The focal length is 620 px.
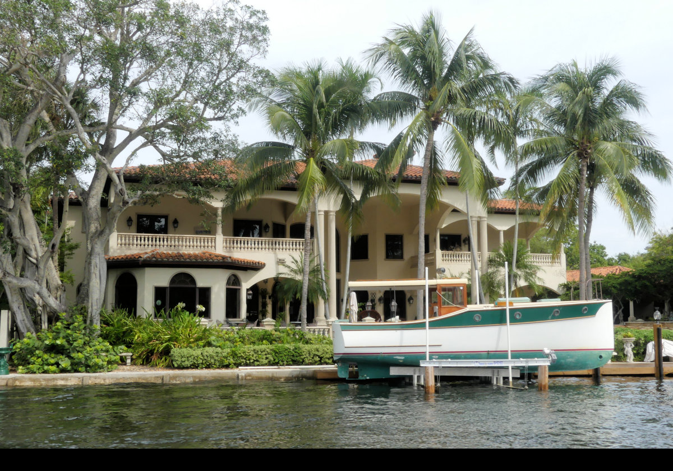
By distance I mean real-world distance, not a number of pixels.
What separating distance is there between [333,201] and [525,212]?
1061 centimetres

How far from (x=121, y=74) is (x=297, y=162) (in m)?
8.68

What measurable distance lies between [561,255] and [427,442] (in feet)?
80.0

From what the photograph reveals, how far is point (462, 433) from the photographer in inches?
420

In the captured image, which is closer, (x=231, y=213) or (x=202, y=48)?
(x=202, y=48)

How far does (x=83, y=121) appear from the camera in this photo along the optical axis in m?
21.9

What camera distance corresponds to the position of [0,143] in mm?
19328

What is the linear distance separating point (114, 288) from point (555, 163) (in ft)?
63.2

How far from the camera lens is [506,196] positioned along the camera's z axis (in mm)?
31875

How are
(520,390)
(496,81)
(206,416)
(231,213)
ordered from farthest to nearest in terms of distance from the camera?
(231,213), (496,81), (520,390), (206,416)

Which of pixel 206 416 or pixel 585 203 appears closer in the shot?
pixel 206 416

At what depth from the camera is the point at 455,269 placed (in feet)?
102

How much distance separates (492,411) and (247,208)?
54.1ft

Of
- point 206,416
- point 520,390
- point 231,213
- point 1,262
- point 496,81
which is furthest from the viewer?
point 231,213

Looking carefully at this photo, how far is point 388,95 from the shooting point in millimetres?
23422

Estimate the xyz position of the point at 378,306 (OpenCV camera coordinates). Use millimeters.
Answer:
(2175, 3644, 31922)

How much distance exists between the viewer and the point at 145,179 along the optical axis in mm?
21203

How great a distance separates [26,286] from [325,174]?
1108 centimetres

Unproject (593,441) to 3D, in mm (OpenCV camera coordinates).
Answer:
(4154, 3329, 10039)

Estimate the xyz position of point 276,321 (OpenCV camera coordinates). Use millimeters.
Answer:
(-2328, 3303, 24000)

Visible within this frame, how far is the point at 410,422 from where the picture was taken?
11758 mm

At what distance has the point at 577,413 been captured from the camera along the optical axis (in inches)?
499

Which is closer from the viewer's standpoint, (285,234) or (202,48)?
(202,48)
